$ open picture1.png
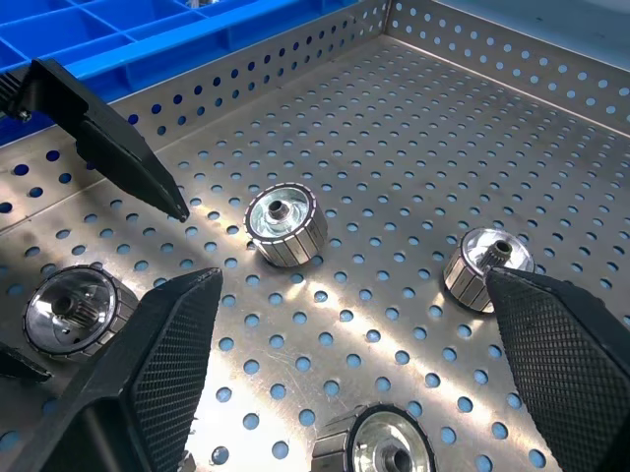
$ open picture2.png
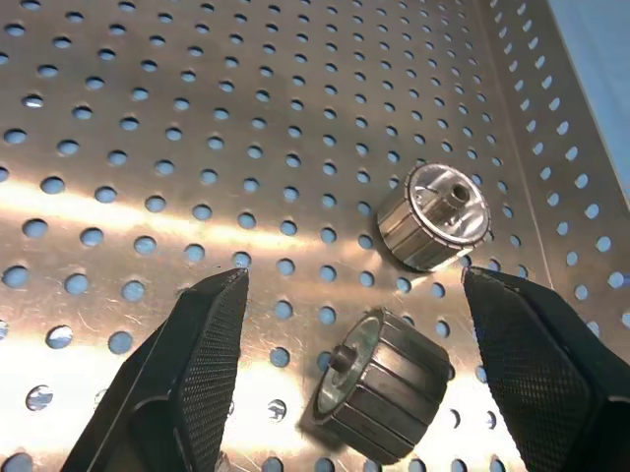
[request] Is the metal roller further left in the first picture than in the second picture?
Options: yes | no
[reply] yes
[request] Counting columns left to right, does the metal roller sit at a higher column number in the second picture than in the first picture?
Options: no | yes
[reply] yes
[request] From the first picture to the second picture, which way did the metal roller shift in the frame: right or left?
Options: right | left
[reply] right
